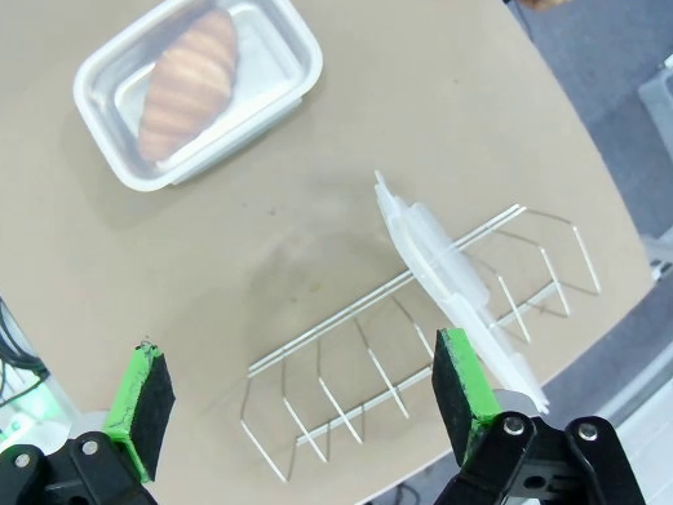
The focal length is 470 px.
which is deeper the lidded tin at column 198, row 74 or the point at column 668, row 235 the point at column 668, row 235
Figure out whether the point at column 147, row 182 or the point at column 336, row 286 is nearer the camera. the point at column 147, row 182
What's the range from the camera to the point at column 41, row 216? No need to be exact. approximately 40cm
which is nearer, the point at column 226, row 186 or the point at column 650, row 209 the point at column 226, row 186
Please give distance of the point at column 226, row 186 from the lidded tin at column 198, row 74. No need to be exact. approximately 10cm
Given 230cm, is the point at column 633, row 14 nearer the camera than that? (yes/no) yes
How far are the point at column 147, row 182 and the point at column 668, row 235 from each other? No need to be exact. approximately 168cm
